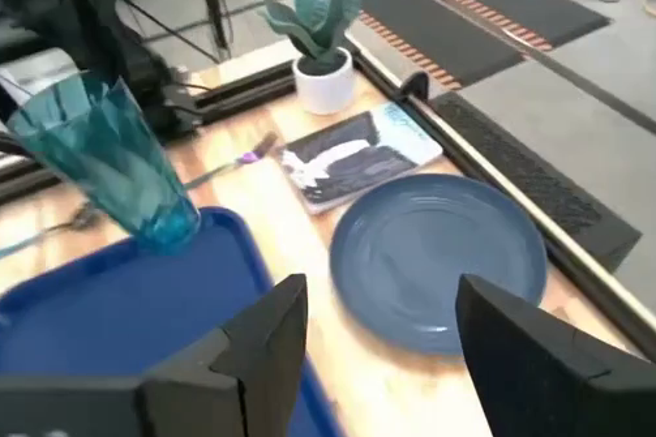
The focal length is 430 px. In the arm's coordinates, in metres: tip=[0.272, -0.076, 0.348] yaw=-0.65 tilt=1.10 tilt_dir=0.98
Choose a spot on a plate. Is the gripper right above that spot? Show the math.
Plate: pixel (438, 260)
Going straight down, the gripper lands: below the image
Gap right in the image ≈ 0.068 m
Gap up in the image ≈ 0.260 m
Image right, in the arm's axes = (cos(yaw), sin(yaw)) = (cos(-0.65), sin(-0.65)) = (0.796, -0.605)
Image up, in the arm's axes = (-sin(yaw), cos(yaw)) = (0.605, 0.796)
Move = gap right × image right + gap up × image up = 0.068 × (0.796, -0.605) + 0.260 × (0.605, 0.796) = (0.211, 0.166) m
Target = tip + move = (0.272, -0.076) + (0.211, 0.166) = (0.483, 0.090) m
Distance to move = √(0.211² + 0.166²) = 0.268 m
Lined up (within 0.02 m)? 0.268 ≥ 0.02, so no
